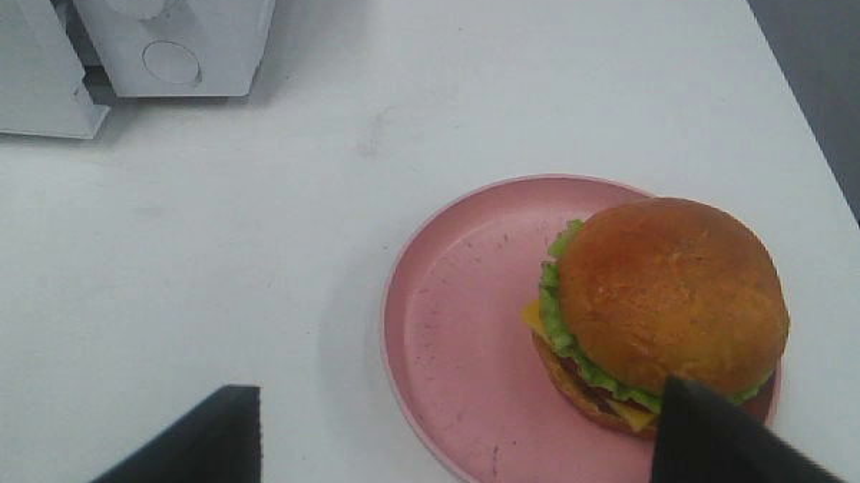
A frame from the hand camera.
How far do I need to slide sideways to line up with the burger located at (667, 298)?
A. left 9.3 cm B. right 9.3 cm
B. right 9.3 cm
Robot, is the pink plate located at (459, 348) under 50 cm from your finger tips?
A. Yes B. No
A. Yes
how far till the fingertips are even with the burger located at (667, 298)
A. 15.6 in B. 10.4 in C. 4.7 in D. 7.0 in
D. 7.0 in
